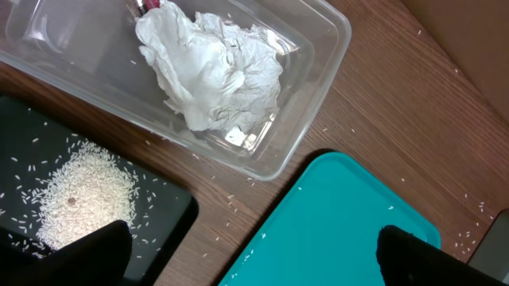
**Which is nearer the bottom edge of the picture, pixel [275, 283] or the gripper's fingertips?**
pixel [275, 283]

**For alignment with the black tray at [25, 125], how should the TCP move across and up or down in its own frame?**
left by 266 millimetres, down by 40 millimetres

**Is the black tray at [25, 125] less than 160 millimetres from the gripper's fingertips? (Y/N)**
N

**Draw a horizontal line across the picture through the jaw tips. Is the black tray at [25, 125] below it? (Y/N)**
N

